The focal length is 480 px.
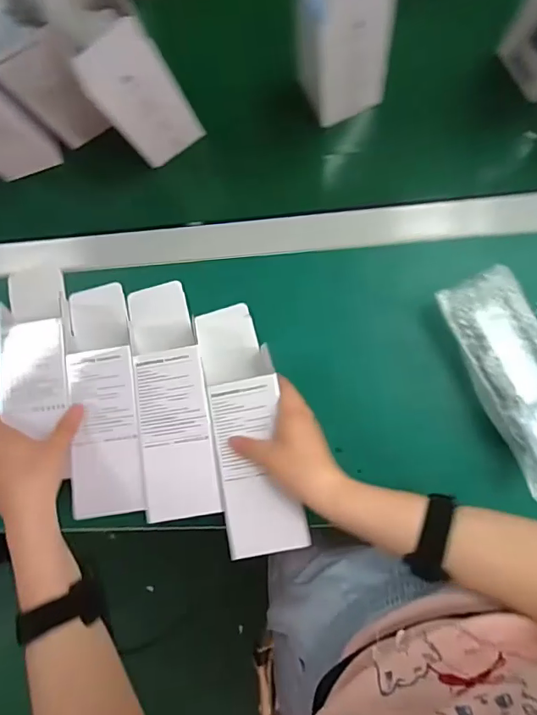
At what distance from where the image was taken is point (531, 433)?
0.44 metres

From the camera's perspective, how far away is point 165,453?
470 millimetres

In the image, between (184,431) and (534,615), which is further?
(184,431)

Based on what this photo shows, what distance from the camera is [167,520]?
464 millimetres

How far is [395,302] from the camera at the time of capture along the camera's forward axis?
58.2 cm

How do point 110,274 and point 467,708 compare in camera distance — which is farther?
point 110,274

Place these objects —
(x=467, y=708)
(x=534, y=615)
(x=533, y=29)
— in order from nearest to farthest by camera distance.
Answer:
(x=467, y=708)
(x=534, y=615)
(x=533, y=29)

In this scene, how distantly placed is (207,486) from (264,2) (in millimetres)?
681

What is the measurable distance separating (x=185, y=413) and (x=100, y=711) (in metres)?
0.23

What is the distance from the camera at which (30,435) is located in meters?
0.45

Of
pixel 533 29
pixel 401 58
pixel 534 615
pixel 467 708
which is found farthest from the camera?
pixel 401 58

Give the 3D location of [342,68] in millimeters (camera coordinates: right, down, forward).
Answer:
(71, -278, 447)

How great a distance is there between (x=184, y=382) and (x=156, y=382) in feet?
0.09

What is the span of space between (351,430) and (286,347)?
0.13m

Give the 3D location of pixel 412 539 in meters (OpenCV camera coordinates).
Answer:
(0.110, 0.138, 0.373)

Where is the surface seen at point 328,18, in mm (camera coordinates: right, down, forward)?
(51, -291, 398)

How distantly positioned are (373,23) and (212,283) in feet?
1.00

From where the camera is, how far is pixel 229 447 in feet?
1.52

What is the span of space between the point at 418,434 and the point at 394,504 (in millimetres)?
208

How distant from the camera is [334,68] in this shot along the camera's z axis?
0.45 m

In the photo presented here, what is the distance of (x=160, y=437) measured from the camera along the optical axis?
0.47 m

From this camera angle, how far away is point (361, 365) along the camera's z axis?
600 mm

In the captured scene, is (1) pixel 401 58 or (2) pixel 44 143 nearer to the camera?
(2) pixel 44 143
